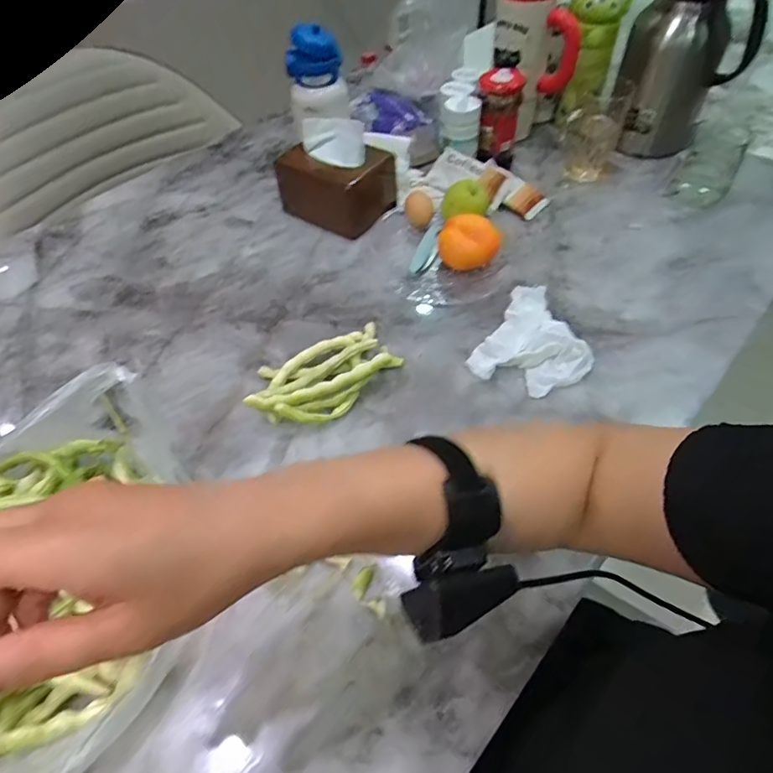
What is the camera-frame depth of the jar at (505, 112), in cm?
73.8
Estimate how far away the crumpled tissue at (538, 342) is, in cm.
58.3
